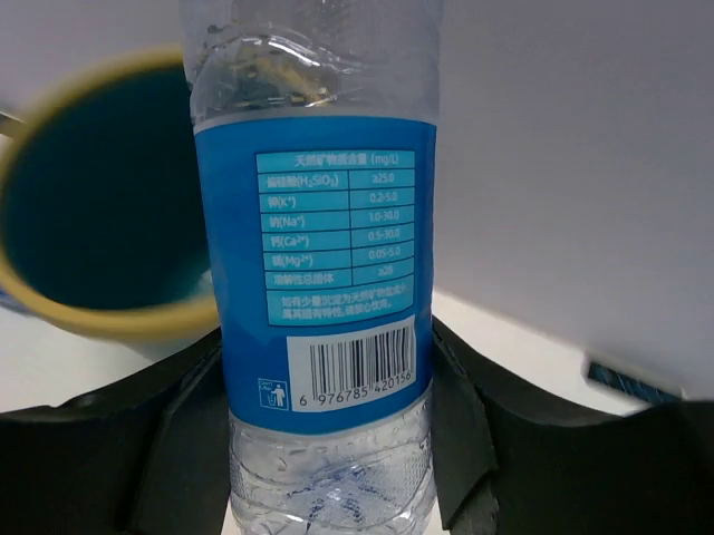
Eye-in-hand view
closer to viewer the surface at (128, 338) vs the surface at (325, 349): the surface at (325, 349)
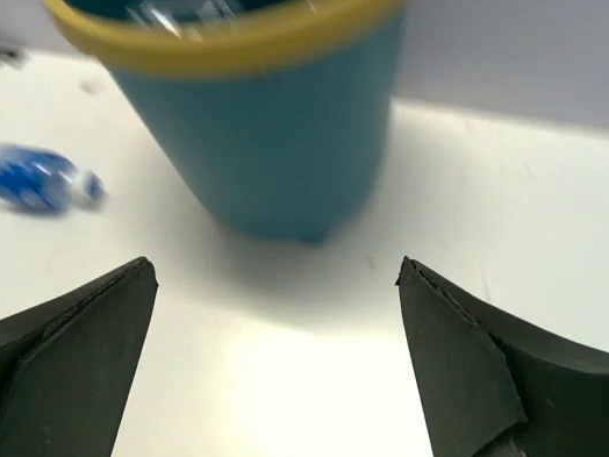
closer to viewer the surface at (367, 436) vs the surface at (135, 288): the surface at (135, 288)
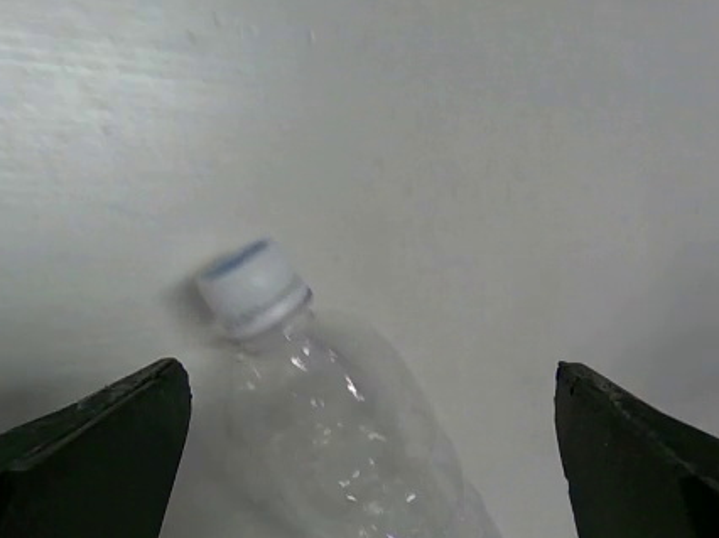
closer to viewer the surface at (613, 451) vs the surface at (397, 247): the surface at (613, 451)
